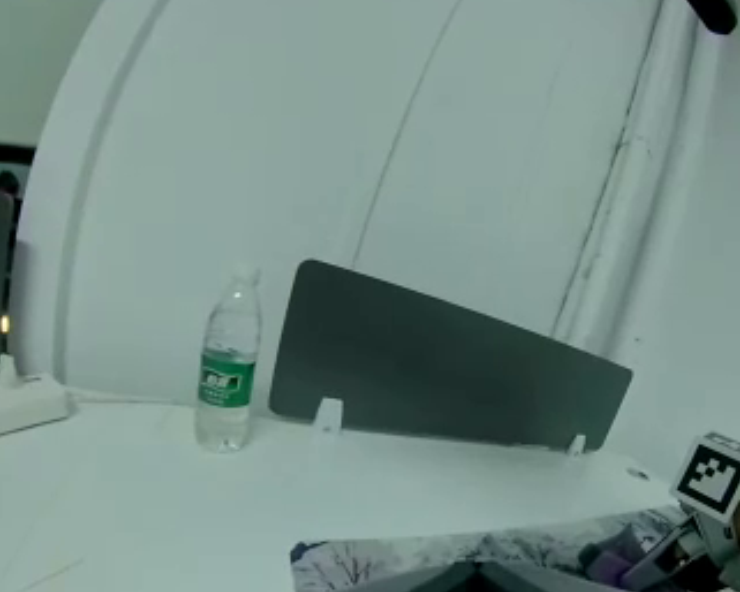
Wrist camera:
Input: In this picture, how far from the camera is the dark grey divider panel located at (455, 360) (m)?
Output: I'd say 0.576 m.
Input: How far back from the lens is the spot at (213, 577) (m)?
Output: The camera is 0.219 m from the spot at (213, 577).
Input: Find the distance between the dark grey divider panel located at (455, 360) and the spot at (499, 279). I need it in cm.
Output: Close to 24.7 cm.
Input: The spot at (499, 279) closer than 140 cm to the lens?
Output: Yes
